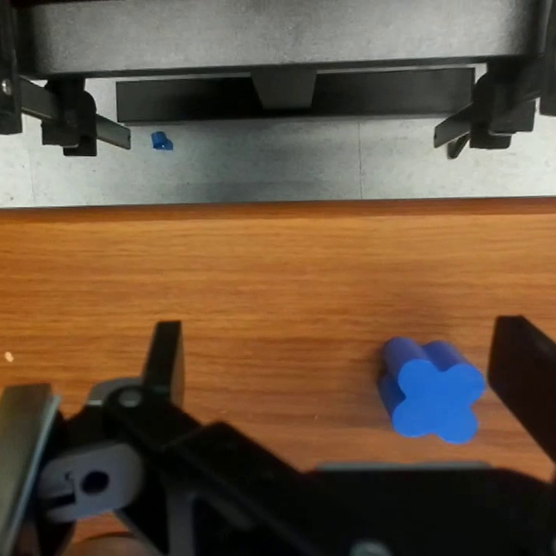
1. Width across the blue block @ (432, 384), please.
1.9 inches
